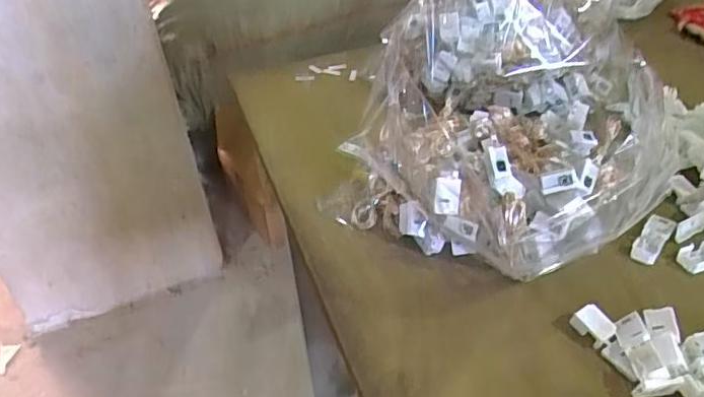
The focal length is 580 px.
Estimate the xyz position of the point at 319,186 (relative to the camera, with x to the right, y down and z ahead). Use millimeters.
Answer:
(-29, -11, 516)

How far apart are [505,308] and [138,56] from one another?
0.80 meters

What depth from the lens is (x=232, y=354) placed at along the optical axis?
1.20m

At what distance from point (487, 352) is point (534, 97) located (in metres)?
0.28

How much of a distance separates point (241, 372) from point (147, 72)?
0.61 metres

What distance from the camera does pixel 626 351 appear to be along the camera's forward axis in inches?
14.56

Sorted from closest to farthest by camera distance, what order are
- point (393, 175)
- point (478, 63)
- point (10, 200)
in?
point (393, 175), point (478, 63), point (10, 200)

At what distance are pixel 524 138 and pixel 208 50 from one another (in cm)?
98.1

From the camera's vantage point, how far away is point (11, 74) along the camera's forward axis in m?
0.90

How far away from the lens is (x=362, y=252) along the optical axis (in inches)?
18.26

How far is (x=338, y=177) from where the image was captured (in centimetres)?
51.6

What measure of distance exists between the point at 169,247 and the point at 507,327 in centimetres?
97.6

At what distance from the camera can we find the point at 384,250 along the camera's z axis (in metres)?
0.46

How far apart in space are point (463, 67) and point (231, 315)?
862mm

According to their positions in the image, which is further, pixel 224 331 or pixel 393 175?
pixel 224 331

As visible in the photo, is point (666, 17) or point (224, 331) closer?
point (666, 17)

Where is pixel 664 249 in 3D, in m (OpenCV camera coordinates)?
(0.238, 0.039, 0.440)

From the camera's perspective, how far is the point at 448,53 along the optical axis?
0.56 metres

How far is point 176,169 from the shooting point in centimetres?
116.6

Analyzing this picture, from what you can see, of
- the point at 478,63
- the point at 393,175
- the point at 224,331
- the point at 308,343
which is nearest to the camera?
the point at 393,175

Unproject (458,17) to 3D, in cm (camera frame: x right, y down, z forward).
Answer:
(10.1, -17.1, 55.1)

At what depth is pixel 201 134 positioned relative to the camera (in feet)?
4.70

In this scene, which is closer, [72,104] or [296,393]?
[72,104]
